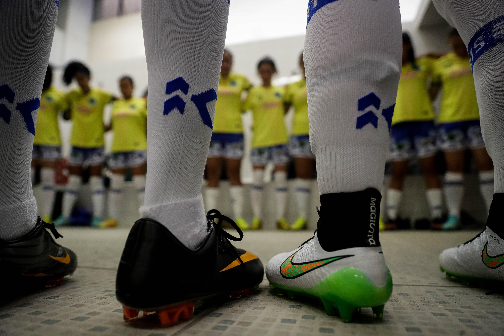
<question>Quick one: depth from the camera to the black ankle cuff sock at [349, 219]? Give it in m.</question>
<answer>0.514 metres.</answer>
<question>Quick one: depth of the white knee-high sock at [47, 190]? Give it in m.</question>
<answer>2.895 metres.</answer>
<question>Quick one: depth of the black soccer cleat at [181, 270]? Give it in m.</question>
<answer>0.493 metres.</answer>
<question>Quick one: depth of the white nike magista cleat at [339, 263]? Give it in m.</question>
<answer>0.513 metres.</answer>
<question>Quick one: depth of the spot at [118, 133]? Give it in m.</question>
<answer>2.984 metres.</answer>
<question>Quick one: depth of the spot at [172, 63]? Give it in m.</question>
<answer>0.517 metres.</answer>
